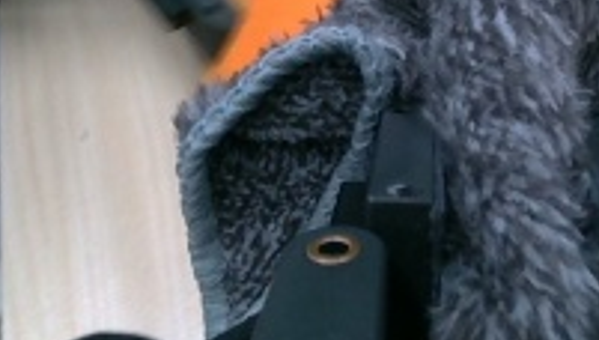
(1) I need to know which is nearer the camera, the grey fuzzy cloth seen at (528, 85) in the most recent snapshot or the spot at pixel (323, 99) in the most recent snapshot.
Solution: The grey fuzzy cloth seen at (528, 85) in the most recent snapshot is nearer the lens.
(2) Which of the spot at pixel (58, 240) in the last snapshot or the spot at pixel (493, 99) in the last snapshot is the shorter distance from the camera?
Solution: The spot at pixel (493, 99) in the last snapshot is closest.
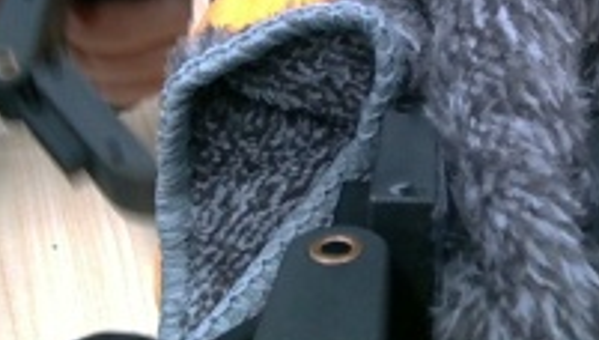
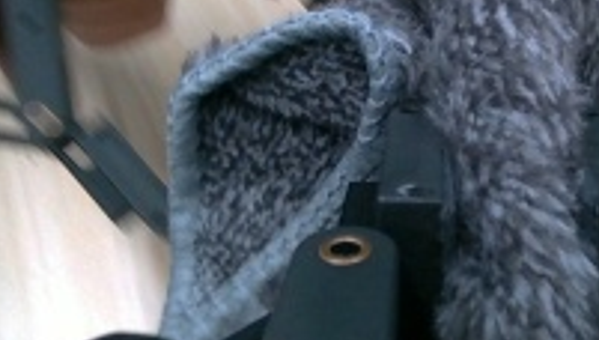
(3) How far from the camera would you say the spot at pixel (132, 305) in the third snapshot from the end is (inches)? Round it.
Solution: 9 inches or so.
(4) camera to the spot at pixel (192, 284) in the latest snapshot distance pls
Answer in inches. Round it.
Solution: It's 4 inches away.
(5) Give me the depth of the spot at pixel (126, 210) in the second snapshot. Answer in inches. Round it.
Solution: Looks like 6 inches.
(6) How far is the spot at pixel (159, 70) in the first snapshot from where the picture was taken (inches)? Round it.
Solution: The spot at pixel (159, 70) in the first snapshot sits about 12 inches away.
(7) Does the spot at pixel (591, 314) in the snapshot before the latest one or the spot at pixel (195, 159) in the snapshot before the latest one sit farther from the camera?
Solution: That would be the spot at pixel (195, 159) in the snapshot before the latest one.
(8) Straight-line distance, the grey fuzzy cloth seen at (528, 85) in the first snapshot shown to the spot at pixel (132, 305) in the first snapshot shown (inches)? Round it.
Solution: About 7 inches apart.
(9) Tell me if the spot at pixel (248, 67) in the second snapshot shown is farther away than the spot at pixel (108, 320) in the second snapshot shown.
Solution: no
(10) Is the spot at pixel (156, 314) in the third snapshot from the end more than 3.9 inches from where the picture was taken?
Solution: yes
